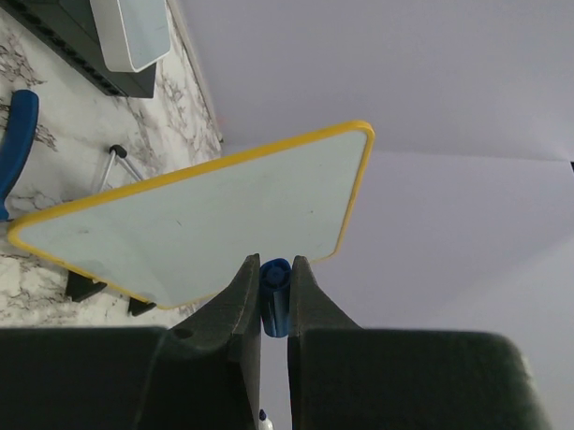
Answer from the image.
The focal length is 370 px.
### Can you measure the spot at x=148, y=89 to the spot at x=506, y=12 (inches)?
About 22.1 inches.

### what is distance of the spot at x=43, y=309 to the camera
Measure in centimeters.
About 32.4 centimeters.

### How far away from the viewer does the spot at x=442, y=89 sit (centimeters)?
I'd say 75.0 centimeters.

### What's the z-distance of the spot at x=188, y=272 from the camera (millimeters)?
Close to 441 millimeters.

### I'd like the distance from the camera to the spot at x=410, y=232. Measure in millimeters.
914 millimeters from the camera.

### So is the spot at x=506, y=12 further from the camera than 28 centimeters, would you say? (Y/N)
Y

